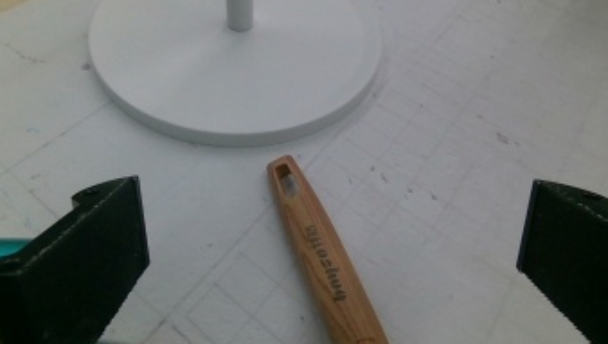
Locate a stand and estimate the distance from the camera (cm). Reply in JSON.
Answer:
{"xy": [236, 54], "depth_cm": 26.4}

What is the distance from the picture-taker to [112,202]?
7.9 cm

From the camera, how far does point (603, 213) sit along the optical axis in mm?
76

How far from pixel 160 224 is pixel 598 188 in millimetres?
263

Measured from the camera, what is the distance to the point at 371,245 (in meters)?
0.208

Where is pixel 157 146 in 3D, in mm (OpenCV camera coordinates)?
(-87, -15, 228)

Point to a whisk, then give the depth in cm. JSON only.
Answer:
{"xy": [328, 271], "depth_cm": 17.6}

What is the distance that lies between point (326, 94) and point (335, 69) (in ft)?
0.085

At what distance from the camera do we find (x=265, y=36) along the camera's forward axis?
277mm

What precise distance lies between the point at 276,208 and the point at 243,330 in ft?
0.215

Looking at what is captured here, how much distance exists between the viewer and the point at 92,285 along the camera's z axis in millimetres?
71

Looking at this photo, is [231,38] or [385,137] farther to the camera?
[231,38]

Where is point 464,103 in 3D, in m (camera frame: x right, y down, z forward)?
(0.113, -0.048, 0.276)

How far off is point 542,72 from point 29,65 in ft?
1.220

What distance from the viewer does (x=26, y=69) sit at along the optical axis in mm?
251

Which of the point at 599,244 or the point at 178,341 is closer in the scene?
the point at 599,244

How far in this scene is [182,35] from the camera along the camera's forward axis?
0.885 feet

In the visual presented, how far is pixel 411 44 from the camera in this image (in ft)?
1.006

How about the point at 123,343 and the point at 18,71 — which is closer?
the point at 123,343
